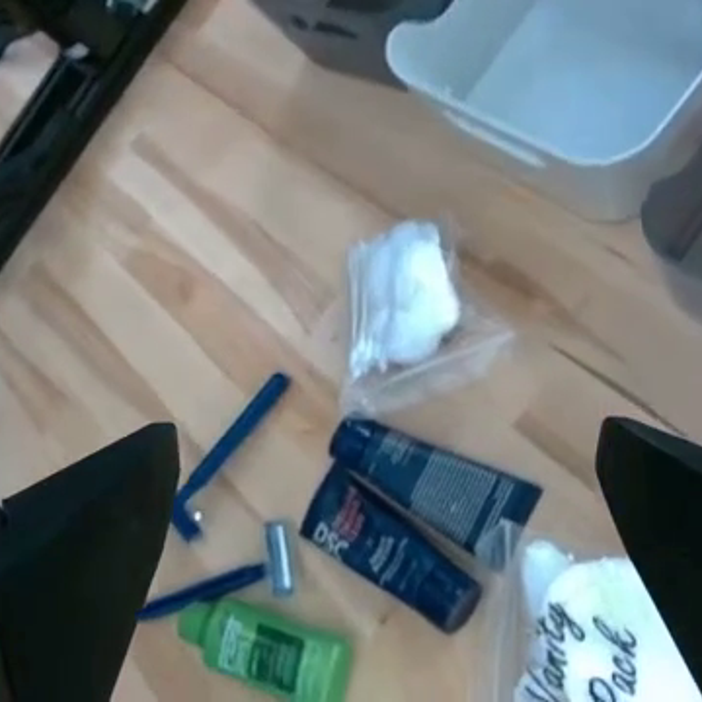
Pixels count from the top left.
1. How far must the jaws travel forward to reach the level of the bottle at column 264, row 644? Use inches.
Looks like 6.0 inches.
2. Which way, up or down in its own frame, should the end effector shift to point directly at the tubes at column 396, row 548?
In gripper coordinates, pointing straight at the tubes at column 396, row 548 requires the gripper to move down.
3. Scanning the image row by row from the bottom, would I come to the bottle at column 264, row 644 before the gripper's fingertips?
Yes.
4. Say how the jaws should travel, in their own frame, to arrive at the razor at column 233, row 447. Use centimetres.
In the gripper's frame, the offset from the fingertips to the razor at column 233, row 447 is 7.6 centimetres to the left, 13.2 centimetres down and 23.7 centimetres forward.
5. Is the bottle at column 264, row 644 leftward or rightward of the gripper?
Left, as far as I can tell.
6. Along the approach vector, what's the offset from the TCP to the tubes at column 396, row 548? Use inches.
I'd say 6.3 inches.
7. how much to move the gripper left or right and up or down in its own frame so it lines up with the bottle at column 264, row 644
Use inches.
Shift 2.0 inches to the left and 7.8 inches down.
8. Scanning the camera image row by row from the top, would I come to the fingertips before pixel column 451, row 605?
Yes.
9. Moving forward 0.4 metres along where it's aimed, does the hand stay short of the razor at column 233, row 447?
No
